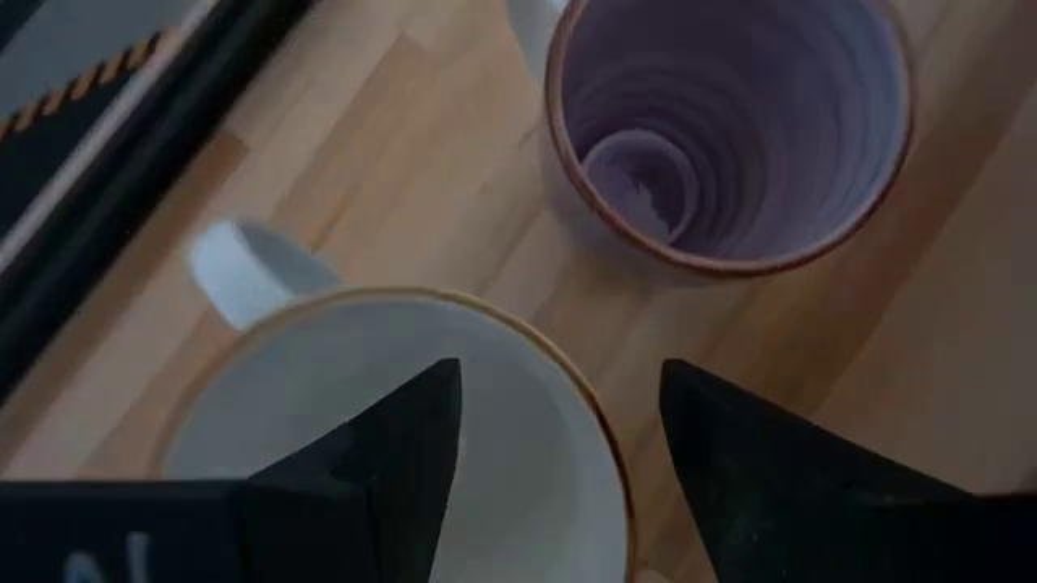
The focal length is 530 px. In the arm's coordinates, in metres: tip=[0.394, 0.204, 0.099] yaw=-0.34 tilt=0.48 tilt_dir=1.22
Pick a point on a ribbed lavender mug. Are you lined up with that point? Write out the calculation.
Ribbed lavender mug: at (731, 131)
Spot straight below the gripper: (570, 387)
Gap right in the picture ≈ 0.061 m
Gap up in the picture ≈ 0.082 m
Picture right, in the arm's axes = (cos(yaw), sin(yaw)) = (cos(-0.34), sin(-0.34)) = (0.943, -0.333)
Picture up, in the arm's axes = (-sin(yaw), cos(yaw)) = (0.333, 0.943)
Move = gap right × picture right + gap up × picture up = 0.061 × (0.943, -0.333) + 0.082 × (0.333, 0.943) = (0.085, 0.057) m
Goal = tip + move = (0.394, 0.204) + (0.085, 0.057) = (0.479, 0.261) m
Distance to move = √(0.085² + 0.057²) = 0.102 m
Lined up (within 0.02 m)? 0.102 ≥ 0.02, so no
